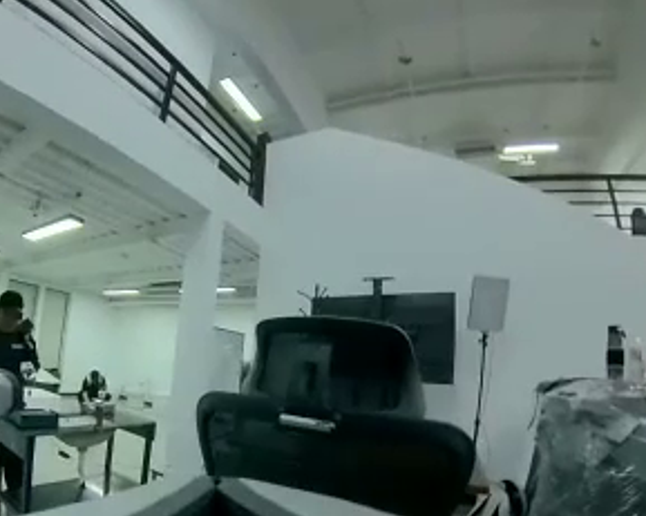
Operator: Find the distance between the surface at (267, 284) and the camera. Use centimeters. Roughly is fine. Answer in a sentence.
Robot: Measured from the camera, the surface at (267, 284) is 343 centimeters away.
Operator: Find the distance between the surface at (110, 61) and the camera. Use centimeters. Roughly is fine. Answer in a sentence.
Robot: Measured from the camera, the surface at (110, 61) is 202 centimeters away.
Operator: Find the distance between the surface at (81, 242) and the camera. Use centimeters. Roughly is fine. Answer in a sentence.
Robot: Measured from the camera, the surface at (81, 242) is 377 centimeters away.
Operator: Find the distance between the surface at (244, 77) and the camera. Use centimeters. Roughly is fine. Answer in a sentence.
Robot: Measured from the camera, the surface at (244, 77) is 566 centimeters away.
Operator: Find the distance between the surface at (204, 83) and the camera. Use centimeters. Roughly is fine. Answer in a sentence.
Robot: Measured from the camera, the surface at (204, 83) is 328 centimeters away.
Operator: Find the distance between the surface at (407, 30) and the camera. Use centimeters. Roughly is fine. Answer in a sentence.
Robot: Measured from the camera, the surface at (407, 30) is 521 centimeters away.
